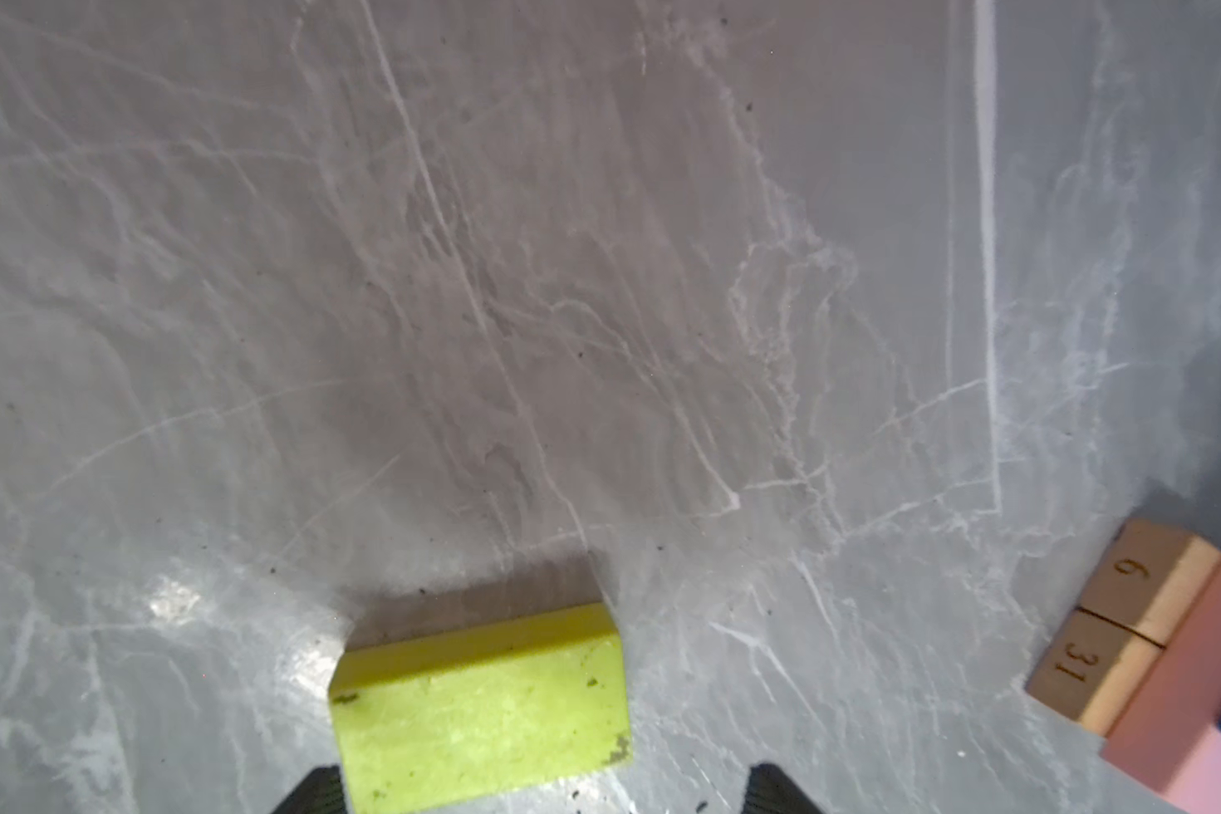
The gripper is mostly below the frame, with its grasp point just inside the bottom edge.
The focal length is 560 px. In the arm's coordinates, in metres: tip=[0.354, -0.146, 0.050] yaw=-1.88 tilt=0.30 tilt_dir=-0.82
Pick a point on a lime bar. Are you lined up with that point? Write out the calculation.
Lime bar: at (492, 709)
Spot straight below the gripper: (524, 715)
Error right in the picture ≈ -0.006 m
Error up in the picture ≈ 0.001 m
Picture right, in the arm's axes = (cos(yaw), sin(yaw)) = (cos(-1.88), sin(-1.88)) = (-0.304, -0.953)
Picture up, in the arm's axes = (-sin(yaw), cos(yaw)) = (0.953, -0.304)
Move = error right × picture right + error up × picture up = -0.006 × (-0.304, -0.953) + 0.001 × (0.953, -0.304) = (0.003, 0.005) m
Goal = tip + move = (0.354, -0.146) + (0.003, 0.005) = (0.357, -0.141) m
Length of the move = √(0.003² + 0.005²) = 0.006 m
Lined up (within 0.02 m)? 0.006 < 0.02, so yes
